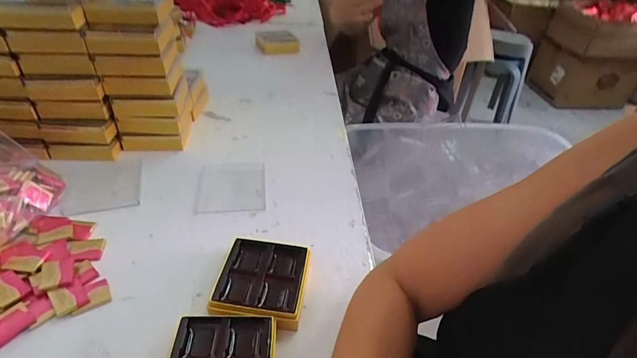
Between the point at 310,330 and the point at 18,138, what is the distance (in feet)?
1.80

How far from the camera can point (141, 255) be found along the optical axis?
0.48 m

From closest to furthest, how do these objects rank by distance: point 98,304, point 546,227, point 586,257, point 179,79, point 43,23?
point 586,257 → point 546,227 → point 98,304 → point 43,23 → point 179,79

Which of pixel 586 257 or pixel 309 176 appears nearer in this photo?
pixel 586 257

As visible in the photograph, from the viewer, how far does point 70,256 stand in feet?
1.52

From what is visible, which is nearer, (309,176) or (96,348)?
(96,348)

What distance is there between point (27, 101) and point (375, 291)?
0.59 meters

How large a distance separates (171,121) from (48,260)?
0.901ft

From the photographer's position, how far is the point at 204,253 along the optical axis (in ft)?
1.64

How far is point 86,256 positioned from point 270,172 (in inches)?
11.17

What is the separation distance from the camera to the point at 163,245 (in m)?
0.50

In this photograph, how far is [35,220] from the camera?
0.51 metres

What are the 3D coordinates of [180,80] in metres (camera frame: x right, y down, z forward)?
(-0.256, -0.182, 0.704)

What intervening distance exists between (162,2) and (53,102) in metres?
0.28

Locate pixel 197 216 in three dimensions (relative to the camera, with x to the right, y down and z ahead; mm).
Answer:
(-173, 54, 543)

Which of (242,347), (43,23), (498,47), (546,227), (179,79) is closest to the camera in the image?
(546,227)

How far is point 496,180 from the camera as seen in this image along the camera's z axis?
0.93 meters

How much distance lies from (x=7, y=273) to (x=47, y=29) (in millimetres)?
329

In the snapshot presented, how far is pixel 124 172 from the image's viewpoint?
60.5 centimetres

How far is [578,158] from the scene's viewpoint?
28.6 centimetres

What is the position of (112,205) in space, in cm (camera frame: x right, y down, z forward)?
(-29.5, 3.7, 54.4)

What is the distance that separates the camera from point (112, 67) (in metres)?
0.56
